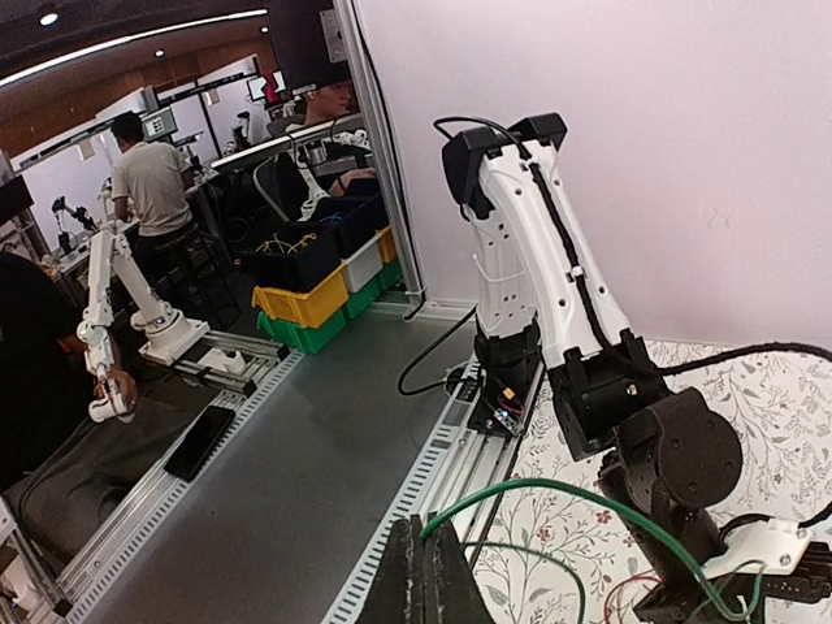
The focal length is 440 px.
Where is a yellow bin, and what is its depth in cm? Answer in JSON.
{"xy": [313, 308], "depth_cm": 78.3}
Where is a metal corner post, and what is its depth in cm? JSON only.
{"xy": [368, 91], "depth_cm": 70.0}
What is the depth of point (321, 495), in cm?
58.0
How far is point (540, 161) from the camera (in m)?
0.337
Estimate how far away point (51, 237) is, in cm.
234.9
